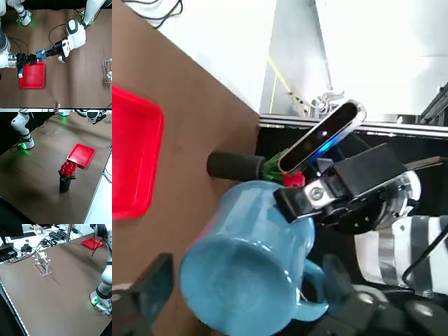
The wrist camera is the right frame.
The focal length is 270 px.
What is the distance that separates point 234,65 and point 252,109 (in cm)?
24.6

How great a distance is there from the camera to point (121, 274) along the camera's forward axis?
0.61m

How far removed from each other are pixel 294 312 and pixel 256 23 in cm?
125.0

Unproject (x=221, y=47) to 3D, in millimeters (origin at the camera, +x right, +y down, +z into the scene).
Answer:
(-201, -417, 935)

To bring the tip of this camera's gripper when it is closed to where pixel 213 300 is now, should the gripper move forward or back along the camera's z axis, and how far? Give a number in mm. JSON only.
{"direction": "forward", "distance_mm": 24}

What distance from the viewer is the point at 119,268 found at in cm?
60.7

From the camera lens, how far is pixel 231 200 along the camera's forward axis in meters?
0.21

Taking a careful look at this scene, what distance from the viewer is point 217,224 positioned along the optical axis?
0.18 m

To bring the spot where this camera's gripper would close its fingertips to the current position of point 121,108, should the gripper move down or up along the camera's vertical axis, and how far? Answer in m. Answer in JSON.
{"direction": "up", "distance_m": 0.181}

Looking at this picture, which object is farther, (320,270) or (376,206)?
(376,206)

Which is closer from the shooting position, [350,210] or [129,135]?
[350,210]

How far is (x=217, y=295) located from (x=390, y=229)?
25.6 cm

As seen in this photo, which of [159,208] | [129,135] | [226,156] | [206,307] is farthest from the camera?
[226,156]

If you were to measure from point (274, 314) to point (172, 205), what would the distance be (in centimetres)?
67.1

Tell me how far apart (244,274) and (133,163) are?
0.55m

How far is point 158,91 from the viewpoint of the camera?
66.0 cm

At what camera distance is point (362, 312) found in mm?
90

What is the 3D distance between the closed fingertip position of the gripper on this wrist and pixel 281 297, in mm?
36

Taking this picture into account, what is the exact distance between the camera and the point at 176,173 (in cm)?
76.9

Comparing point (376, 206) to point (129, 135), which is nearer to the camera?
point (376, 206)

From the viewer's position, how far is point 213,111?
0.92 meters

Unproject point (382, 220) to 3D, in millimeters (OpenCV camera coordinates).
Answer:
(108, 56, 294)

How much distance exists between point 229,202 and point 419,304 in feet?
0.49

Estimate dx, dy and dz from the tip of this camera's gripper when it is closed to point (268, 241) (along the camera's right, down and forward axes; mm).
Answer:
(10, -6, 18)

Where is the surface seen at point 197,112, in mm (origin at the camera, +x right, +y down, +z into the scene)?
(-257, -172, 829)

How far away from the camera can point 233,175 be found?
0.92m

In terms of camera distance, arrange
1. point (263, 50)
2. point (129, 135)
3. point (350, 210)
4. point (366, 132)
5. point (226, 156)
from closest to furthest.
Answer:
point (350, 210)
point (129, 135)
point (226, 156)
point (366, 132)
point (263, 50)
